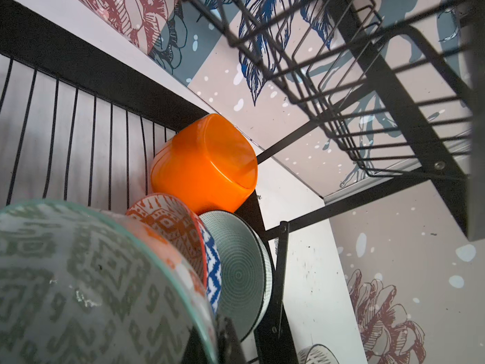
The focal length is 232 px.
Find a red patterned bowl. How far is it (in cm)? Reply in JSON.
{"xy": [167, 224], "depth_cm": 18.7}
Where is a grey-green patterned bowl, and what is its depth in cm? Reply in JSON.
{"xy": [64, 297], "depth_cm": 12.6}
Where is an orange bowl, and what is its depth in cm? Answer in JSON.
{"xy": [207, 165], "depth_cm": 21.6}
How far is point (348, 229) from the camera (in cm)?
70.3
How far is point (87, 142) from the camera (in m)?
0.242
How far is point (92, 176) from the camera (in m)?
0.233
